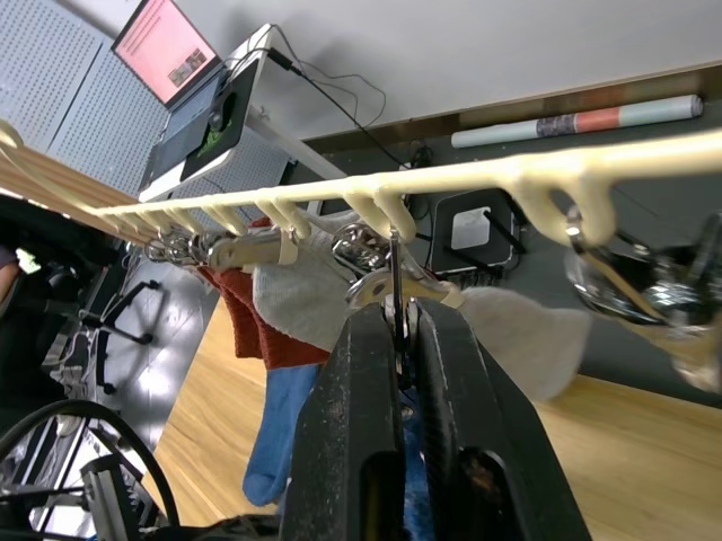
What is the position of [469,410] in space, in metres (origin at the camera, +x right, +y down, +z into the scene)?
(0.016, 0.021, 0.065)

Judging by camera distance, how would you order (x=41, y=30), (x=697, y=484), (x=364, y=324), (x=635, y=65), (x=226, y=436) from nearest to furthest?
1. (x=364, y=324)
2. (x=697, y=484)
3. (x=226, y=436)
4. (x=635, y=65)
5. (x=41, y=30)

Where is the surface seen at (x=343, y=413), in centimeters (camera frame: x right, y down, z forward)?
(-0.3, 2.1, 6.5)

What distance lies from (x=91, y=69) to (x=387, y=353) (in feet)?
5.671

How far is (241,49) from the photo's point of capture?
3.611 feet

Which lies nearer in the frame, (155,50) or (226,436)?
(226,436)

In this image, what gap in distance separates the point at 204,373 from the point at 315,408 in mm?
613

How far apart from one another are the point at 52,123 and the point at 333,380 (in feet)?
5.540

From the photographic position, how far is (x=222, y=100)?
1027 millimetres

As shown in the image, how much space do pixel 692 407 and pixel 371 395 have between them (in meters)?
0.264

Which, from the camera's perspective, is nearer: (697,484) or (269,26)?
(697,484)

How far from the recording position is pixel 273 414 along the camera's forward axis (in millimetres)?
477

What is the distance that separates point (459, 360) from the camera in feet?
0.243

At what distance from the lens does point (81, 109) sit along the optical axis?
141.0 cm

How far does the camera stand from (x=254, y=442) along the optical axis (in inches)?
19.33

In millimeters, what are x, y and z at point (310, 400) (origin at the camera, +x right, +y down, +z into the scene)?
(-8, 22, 71)

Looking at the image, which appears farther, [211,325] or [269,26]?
[269,26]

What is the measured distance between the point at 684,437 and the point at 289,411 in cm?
34.0

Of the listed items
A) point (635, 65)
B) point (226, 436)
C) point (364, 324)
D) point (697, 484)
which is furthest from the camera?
point (635, 65)

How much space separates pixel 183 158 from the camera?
1.116 meters

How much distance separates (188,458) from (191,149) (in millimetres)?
780

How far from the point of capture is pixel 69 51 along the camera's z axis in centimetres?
136.9

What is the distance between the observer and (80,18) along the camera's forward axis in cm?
137.5
